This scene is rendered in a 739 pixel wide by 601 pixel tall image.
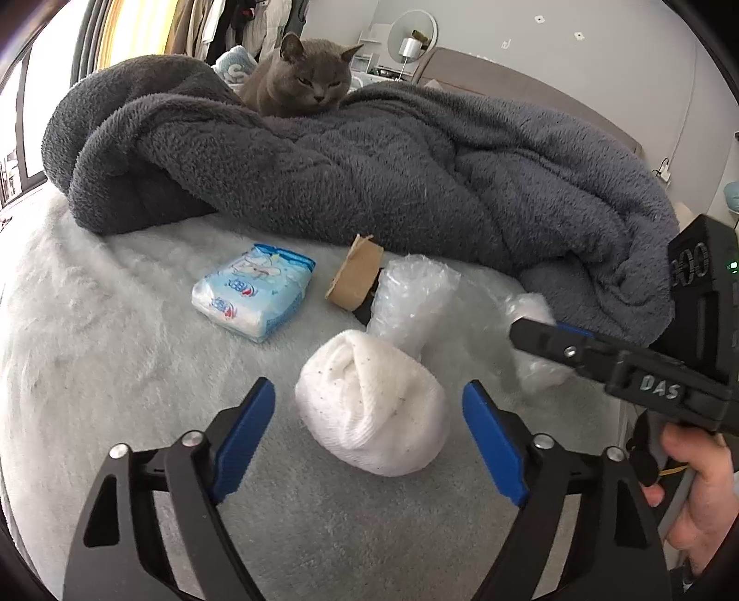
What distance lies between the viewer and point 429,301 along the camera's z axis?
13.0 centimetres

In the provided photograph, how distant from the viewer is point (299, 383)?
0.375 feet

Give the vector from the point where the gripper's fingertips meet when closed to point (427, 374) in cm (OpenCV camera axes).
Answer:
(2.5, -0.7, -1.6)

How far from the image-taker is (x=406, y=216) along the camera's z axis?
0.245m

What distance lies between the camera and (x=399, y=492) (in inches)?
4.21

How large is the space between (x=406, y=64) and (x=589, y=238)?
221.1 centimetres

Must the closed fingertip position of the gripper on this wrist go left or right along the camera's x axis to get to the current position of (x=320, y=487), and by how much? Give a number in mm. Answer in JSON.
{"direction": "left", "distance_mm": 19}

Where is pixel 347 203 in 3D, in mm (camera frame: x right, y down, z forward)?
(-17, -86, 227)

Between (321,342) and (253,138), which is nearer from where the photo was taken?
(321,342)

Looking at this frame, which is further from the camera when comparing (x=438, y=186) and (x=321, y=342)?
(x=438, y=186)

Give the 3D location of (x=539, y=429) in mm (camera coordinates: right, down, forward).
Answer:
(114, 82, 152)

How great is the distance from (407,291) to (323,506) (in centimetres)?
10.1

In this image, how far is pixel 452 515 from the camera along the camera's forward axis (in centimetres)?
10.1

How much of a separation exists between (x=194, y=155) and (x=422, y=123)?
287 millimetres

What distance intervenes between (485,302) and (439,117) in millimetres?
265

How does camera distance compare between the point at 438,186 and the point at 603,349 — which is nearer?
the point at 603,349

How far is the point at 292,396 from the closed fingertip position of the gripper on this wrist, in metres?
0.038

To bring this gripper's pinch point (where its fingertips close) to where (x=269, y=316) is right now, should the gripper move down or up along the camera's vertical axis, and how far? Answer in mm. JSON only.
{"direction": "up", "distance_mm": 30}

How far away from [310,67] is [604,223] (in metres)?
0.349

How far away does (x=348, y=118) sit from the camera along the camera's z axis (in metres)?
0.290

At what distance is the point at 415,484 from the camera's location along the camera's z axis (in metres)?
0.112

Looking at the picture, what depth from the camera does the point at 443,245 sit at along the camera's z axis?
27.3 centimetres

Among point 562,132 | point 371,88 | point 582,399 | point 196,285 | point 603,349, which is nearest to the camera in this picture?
point 603,349

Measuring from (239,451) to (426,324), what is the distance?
9.9 cm

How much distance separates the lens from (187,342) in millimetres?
133

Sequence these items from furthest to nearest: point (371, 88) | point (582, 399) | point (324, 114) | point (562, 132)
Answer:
point (371, 88) > point (324, 114) > point (562, 132) > point (582, 399)

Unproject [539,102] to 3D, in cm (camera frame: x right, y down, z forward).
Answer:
(102.3, -121.9, 113.4)
